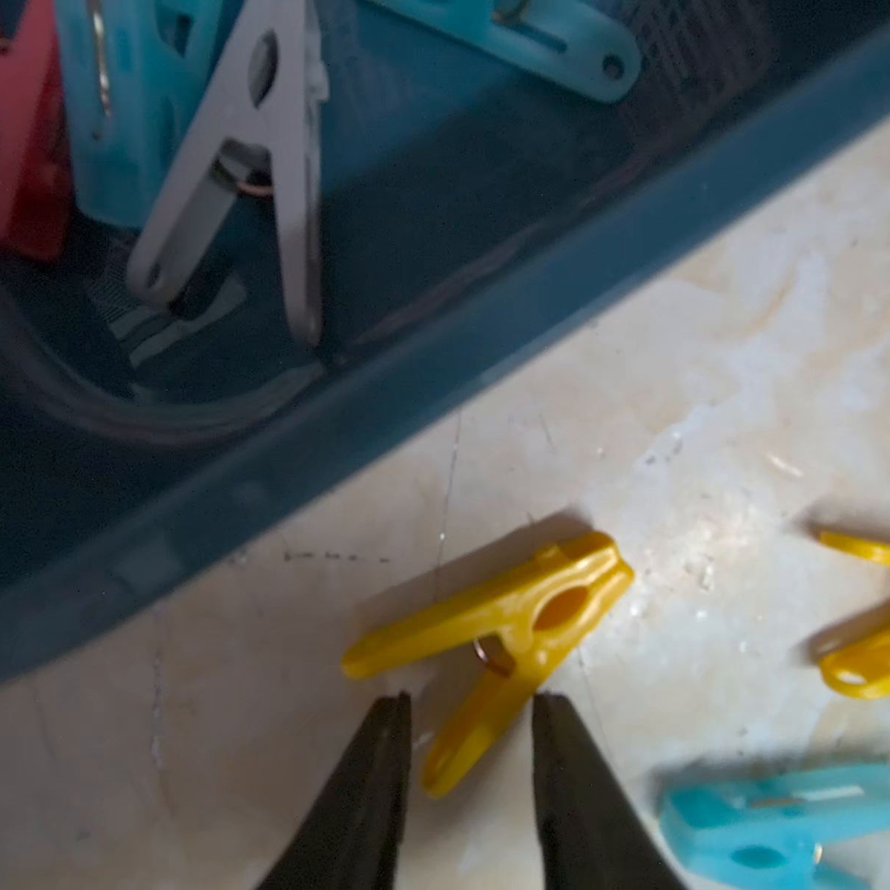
Euclidean distance to the yellow A-shaped plastic clothespin at (x=510, y=617) from fingertips (cm):
2.1
